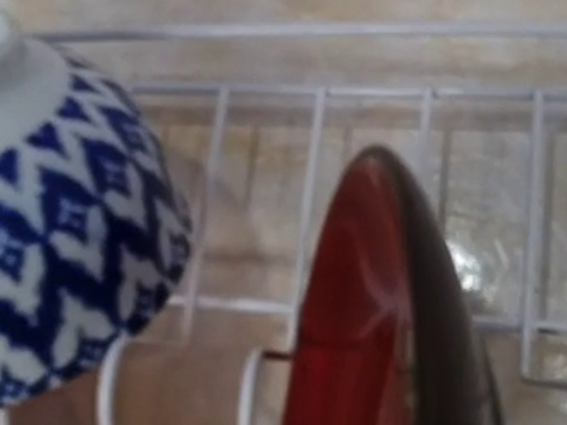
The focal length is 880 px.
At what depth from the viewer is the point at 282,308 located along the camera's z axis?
250mm

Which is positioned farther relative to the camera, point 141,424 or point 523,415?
point 141,424

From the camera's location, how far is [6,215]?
166mm

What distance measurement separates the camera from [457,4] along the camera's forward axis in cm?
25.9

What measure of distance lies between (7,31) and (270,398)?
12.5 cm

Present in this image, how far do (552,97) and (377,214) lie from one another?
11.6 centimetres

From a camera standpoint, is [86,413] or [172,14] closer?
[86,413]

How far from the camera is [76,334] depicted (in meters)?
0.176

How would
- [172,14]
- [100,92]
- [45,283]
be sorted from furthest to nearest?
[172,14] → [100,92] → [45,283]

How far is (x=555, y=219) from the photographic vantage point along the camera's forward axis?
0.237 meters

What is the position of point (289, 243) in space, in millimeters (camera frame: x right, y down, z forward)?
(2, 9, 258)

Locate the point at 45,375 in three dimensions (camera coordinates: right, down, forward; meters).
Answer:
(-0.048, 0.033, 0.173)

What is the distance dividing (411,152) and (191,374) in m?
0.092

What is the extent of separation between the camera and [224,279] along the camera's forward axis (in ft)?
0.856

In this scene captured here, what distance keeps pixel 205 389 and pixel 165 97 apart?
94mm

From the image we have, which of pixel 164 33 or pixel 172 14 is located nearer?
pixel 164 33

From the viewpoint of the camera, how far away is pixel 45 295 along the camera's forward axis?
17.0 centimetres

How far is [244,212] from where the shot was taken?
0.264 m

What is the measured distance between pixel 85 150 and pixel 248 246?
0.290ft

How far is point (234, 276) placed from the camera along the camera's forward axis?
26.0cm

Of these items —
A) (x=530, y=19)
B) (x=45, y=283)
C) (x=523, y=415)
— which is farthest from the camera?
(x=530, y=19)

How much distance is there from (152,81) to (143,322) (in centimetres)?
11.5

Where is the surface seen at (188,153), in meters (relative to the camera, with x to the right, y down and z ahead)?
(-0.030, -0.018, 0.274)
